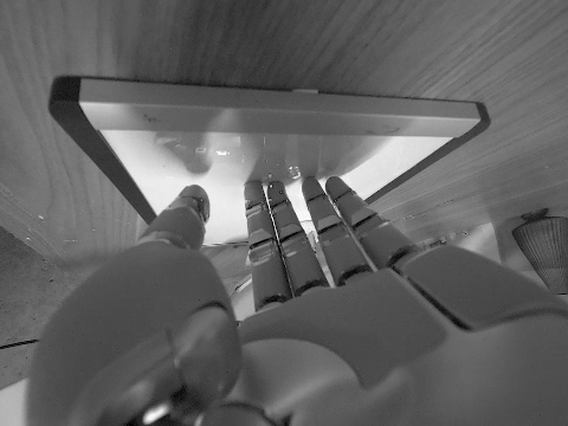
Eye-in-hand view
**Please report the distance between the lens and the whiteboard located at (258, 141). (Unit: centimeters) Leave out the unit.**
13.9

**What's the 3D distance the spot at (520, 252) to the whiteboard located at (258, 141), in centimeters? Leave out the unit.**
60.1

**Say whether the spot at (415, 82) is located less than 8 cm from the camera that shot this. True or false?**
false

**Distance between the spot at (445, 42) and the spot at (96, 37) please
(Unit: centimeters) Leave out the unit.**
13.7

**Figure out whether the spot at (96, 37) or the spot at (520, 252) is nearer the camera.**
spot at (96, 37)

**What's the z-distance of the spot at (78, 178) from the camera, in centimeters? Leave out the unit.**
17.4

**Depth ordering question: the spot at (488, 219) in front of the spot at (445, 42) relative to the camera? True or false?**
false

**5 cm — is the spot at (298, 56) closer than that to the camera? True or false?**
false

